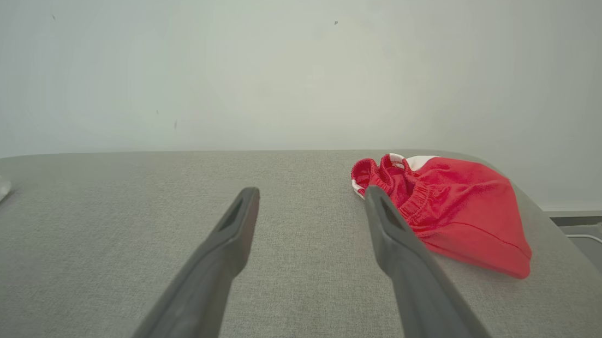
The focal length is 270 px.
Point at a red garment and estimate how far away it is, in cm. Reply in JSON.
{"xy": [453, 197], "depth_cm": 25.9}
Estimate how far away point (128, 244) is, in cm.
29.2
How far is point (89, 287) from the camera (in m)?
0.250
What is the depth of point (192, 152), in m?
0.484
